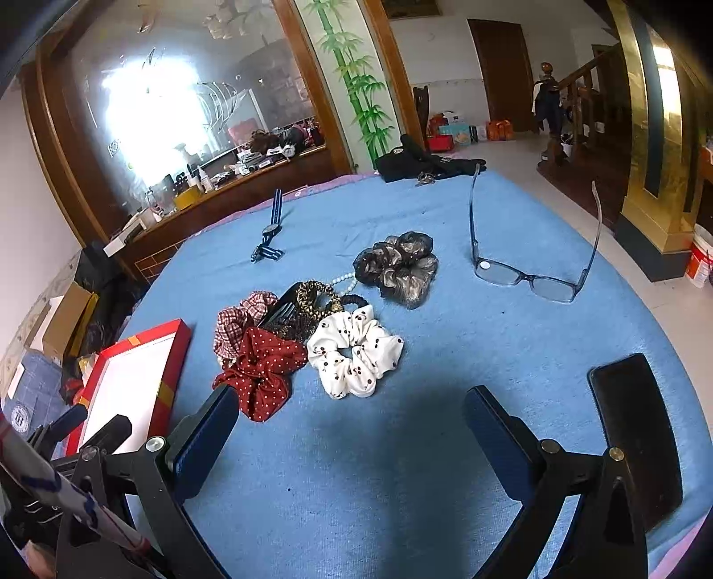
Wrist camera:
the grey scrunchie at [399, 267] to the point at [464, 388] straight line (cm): 14.2
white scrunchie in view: Yes.
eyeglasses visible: Yes.
